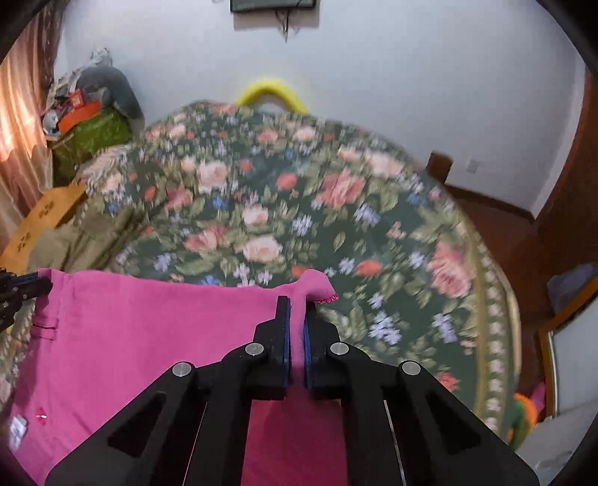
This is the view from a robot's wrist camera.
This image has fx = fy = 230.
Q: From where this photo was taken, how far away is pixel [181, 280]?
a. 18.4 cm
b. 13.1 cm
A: a. 18.4 cm
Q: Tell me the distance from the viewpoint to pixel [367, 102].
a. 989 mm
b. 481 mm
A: a. 989 mm
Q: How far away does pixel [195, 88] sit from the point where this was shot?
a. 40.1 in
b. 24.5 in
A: a. 40.1 in
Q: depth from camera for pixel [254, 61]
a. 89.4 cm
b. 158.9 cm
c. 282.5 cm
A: a. 89.4 cm
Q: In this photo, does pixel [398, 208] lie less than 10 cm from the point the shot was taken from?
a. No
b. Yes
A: a. No
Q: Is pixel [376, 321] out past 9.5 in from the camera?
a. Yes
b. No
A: b. No
